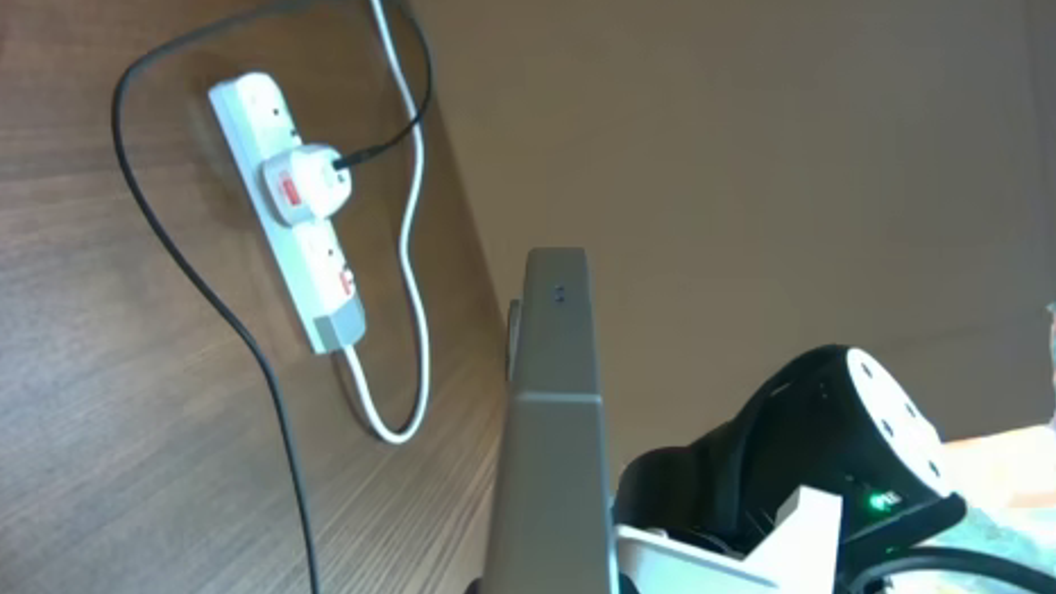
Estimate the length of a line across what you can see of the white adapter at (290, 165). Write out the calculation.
Real size: about 20.5 cm
Opposite edges: (252, 73), (361, 337)
Size in pixels = sqrt((361 - 252)^2 + (337 - 73)^2) = 286 px
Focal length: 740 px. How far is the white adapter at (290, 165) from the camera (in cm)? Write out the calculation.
Depth = focal length * real size / size in pixels = 740 * 20.5 / 286 = 53.0 cm
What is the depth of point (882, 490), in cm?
22.8
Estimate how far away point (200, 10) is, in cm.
50.1
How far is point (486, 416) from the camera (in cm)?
86.8
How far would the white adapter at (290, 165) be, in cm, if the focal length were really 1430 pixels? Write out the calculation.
Depth = focal length * real size / size in pixels = 1430 * 20.5 / 286 = 102.5 cm
